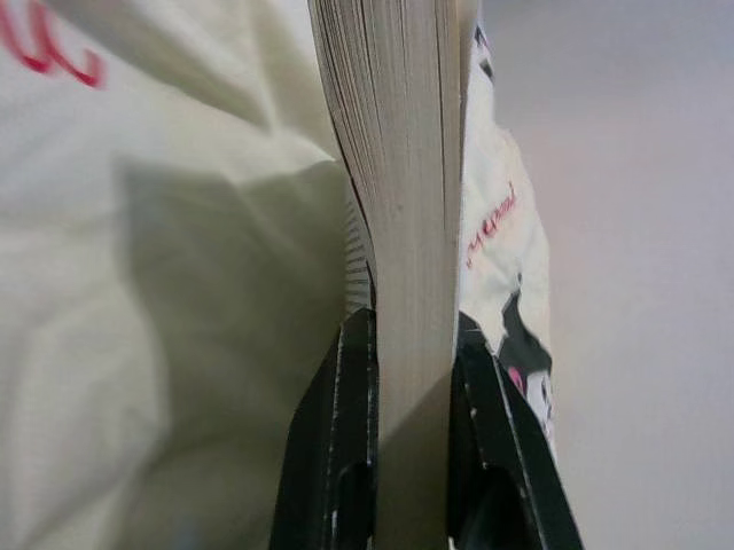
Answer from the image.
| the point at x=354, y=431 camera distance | 7 cm |
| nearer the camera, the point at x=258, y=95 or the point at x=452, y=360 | the point at x=452, y=360 |
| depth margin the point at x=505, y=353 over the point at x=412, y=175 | 39 cm |
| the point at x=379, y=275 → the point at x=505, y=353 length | 42 cm |
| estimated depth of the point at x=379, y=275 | 8 cm |
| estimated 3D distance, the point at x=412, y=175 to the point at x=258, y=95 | 12 cm |
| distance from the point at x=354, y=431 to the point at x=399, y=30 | 7 cm |
